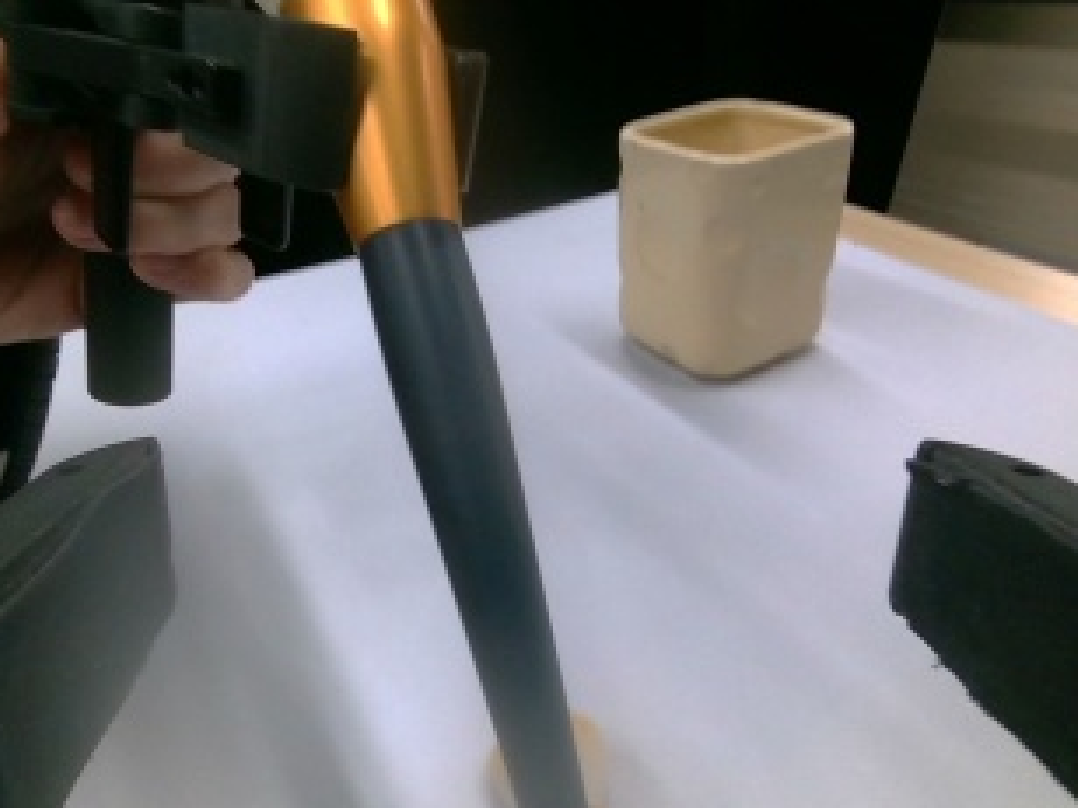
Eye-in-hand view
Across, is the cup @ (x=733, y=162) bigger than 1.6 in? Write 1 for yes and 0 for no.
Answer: 1
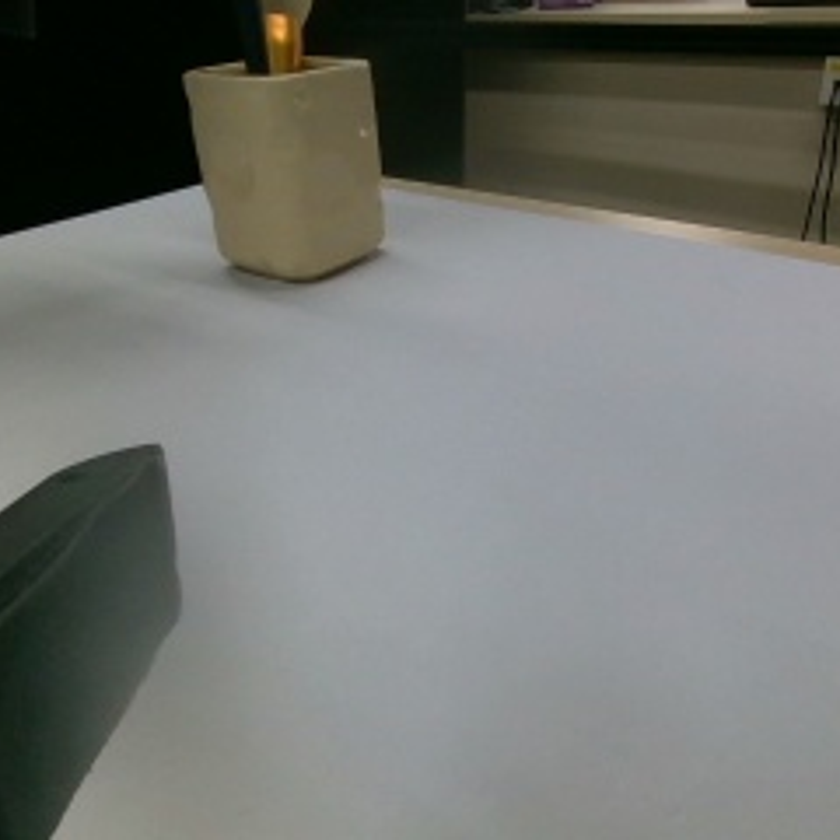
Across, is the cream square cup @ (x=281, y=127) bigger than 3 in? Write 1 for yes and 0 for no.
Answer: 1
